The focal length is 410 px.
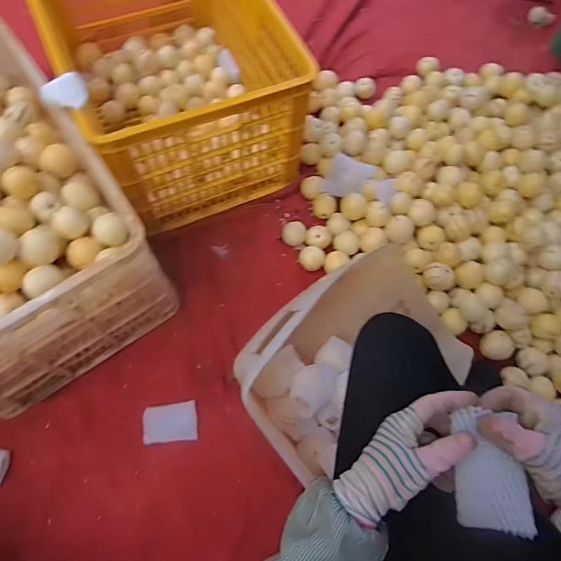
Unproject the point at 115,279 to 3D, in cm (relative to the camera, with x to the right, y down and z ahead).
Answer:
(-26.5, -0.2, 65.6)

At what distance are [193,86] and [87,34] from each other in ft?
1.014

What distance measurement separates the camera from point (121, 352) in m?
0.868

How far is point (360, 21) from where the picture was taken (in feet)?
4.451

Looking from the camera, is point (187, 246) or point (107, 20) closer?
point (187, 246)

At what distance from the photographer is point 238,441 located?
803 millimetres

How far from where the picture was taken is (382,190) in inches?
37.28

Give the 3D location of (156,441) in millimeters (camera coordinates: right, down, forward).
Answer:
(-242, 316, 802)

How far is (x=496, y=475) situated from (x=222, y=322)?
1.992ft

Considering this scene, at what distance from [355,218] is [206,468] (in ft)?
2.028

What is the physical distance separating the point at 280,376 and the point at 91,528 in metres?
0.447

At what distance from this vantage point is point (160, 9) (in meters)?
1.107

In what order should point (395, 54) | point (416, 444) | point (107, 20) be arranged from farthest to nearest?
point (395, 54)
point (107, 20)
point (416, 444)

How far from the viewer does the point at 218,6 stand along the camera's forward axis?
112.2cm

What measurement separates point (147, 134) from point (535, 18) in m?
1.516

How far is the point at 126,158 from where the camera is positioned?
713 millimetres

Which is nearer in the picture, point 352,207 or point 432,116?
point 352,207

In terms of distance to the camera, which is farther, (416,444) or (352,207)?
(352,207)

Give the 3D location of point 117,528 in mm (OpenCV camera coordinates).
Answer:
(-302, 457, 756)

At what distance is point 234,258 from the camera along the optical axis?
928mm

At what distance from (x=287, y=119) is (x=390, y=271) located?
14.36 inches

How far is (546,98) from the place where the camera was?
1.141m

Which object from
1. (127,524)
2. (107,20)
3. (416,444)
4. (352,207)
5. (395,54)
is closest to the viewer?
(416,444)
